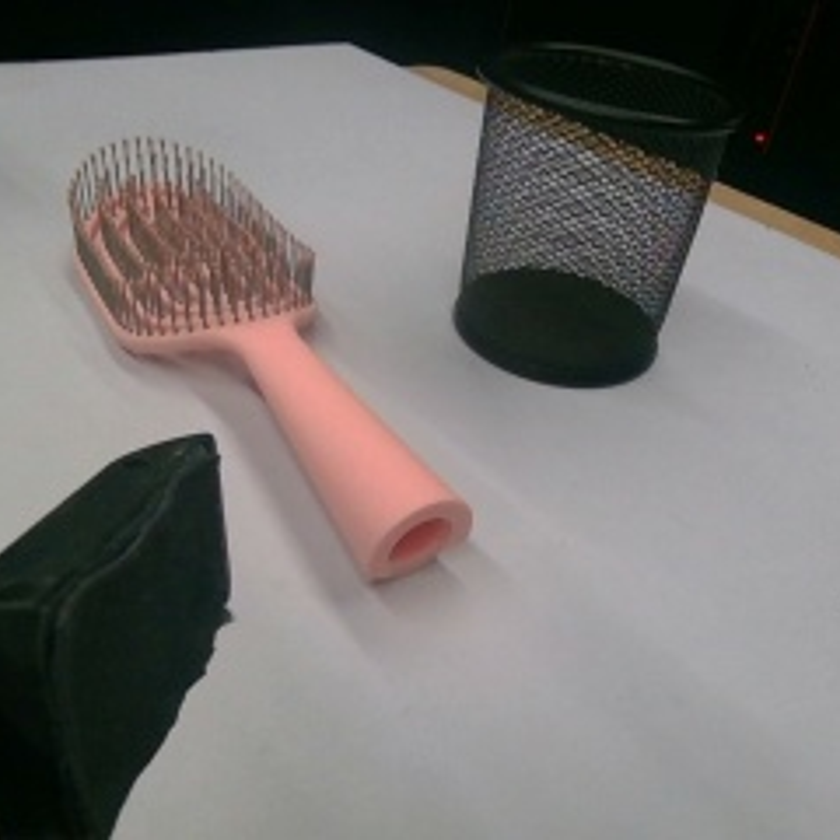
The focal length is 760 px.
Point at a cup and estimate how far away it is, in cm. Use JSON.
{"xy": [607, 131], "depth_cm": 22.5}
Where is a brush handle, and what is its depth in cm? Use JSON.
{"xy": [400, 516], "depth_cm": 17.7}
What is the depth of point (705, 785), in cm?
16.5
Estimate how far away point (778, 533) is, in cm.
23.2
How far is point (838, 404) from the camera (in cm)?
29.5
